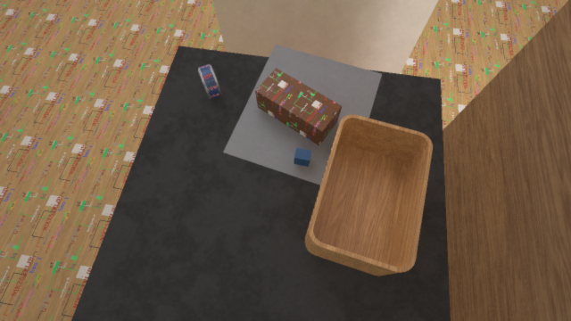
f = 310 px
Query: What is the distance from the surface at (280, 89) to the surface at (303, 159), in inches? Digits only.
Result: 7.2
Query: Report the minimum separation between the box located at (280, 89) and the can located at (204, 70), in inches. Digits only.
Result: 3.7
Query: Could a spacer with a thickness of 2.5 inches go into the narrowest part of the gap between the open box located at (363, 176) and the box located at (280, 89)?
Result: nope
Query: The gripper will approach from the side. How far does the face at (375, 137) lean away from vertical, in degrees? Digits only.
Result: 0
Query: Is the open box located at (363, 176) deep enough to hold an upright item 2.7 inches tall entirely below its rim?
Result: yep
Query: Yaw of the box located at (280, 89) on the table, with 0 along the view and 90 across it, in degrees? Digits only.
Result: 53
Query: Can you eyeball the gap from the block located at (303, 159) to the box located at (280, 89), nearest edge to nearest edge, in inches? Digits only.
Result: 1.5
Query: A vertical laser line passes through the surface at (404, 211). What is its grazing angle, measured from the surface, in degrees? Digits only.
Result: 0
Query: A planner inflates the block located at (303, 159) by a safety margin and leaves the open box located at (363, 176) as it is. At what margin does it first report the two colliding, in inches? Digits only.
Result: 1.6
